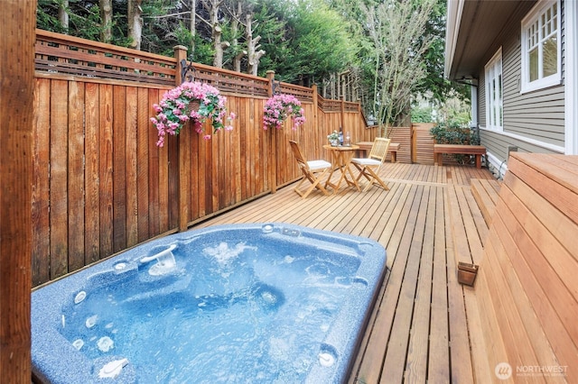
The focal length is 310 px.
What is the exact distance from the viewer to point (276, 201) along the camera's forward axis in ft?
16.0

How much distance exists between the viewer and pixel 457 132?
921 cm

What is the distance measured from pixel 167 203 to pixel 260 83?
8.64 ft

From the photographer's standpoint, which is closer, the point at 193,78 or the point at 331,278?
the point at 331,278

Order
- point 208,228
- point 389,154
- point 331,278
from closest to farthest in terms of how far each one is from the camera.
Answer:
point 331,278 → point 208,228 → point 389,154

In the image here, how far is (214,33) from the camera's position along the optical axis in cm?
604

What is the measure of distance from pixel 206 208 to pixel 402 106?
972 centimetres

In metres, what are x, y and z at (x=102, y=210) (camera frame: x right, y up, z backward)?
(-1.63, -0.16, -2.74)

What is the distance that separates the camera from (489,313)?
5.36ft

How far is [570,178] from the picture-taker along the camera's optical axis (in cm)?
117

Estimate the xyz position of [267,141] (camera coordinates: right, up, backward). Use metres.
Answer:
(-0.35, 0.84, -5.13)

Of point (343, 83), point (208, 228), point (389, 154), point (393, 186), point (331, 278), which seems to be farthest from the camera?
point (343, 83)

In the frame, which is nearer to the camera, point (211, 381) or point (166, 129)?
point (211, 381)

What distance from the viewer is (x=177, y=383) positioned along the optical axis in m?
1.70

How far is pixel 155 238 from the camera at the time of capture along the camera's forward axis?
328 centimetres

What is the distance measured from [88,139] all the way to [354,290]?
2412 mm

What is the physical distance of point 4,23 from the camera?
27.0 inches

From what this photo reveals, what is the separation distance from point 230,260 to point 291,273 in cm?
64

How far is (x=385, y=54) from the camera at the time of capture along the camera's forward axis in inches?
444

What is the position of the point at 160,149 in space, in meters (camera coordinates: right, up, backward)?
(-1.33, 0.44, -3.22)

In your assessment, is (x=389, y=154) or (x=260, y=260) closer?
(x=260, y=260)

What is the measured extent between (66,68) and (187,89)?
103 cm

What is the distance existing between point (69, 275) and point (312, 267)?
6.55 feet
